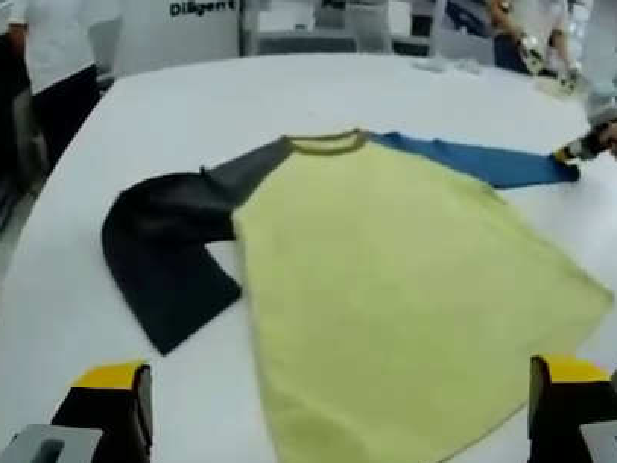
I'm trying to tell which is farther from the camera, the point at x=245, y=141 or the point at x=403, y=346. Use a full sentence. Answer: In terms of distance to the camera, between the point at x=245, y=141 and the point at x=403, y=346 the larger belongs to the point at x=245, y=141.
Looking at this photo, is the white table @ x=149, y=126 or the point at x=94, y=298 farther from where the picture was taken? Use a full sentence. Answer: Between the white table @ x=149, y=126 and the point at x=94, y=298, the object deeper in the scene is the white table @ x=149, y=126.
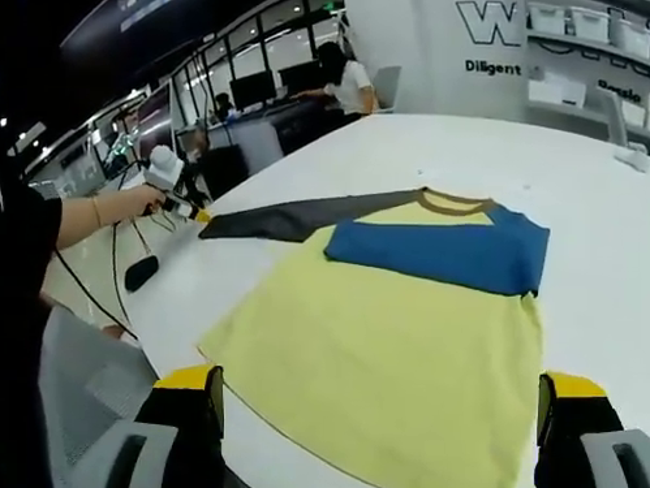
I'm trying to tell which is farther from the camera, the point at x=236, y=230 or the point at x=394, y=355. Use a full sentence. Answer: In terms of distance to the camera, between the point at x=236, y=230 and the point at x=394, y=355 the larger belongs to the point at x=236, y=230.
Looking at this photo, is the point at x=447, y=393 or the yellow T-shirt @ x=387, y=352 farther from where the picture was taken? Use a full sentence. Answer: Between the point at x=447, y=393 and the yellow T-shirt @ x=387, y=352, the object deeper in the scene is the yellow T-shirt @ x=387, y=352.
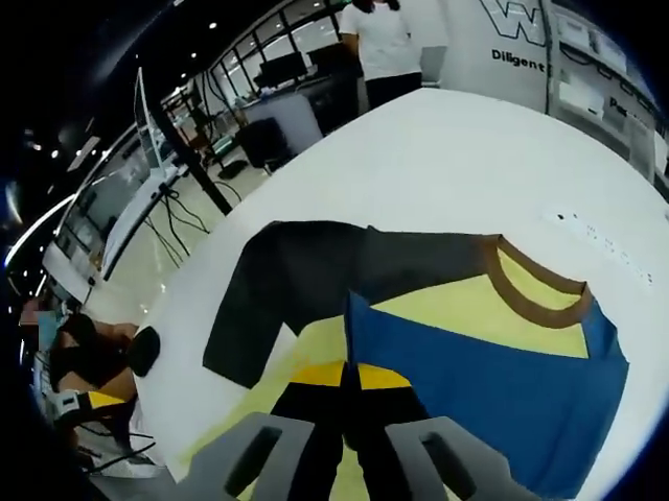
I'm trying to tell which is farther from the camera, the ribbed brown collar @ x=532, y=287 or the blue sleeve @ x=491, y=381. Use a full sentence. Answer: In terms of distance to the camera, between the ribbed brown collar @ x=532, y=287 and the blue sleeve @ x=491, y=381 the larger belongs to the ribbed brown collar.
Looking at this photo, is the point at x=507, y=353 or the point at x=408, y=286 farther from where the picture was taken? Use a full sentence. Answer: Between the point at x=507, y=353 and the point at x=408, y=286, the object deeper in the scene is the point at x=408, y=286.
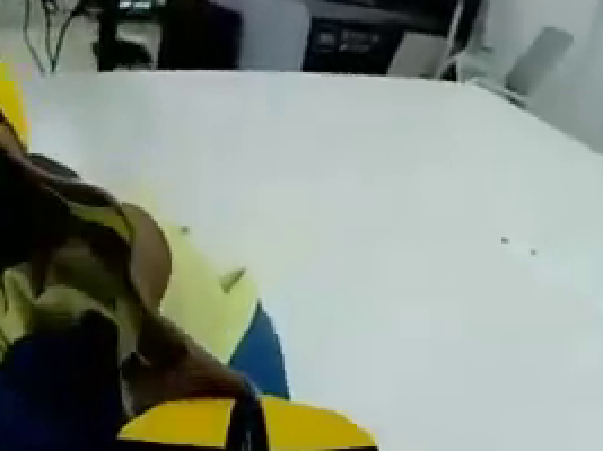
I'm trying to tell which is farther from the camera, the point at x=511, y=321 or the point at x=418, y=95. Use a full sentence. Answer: In terms of distance to the camera, between the point at x=511, y=321 and the point at x=418, y=95 the larger belongs to the point at x=418, y=95.
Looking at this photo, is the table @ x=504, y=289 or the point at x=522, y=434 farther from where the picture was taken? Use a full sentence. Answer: Between the table @ x=504, y=289 and the point at x=522, y=434, the object deeper in the scene is the table @ x=504, y=289.
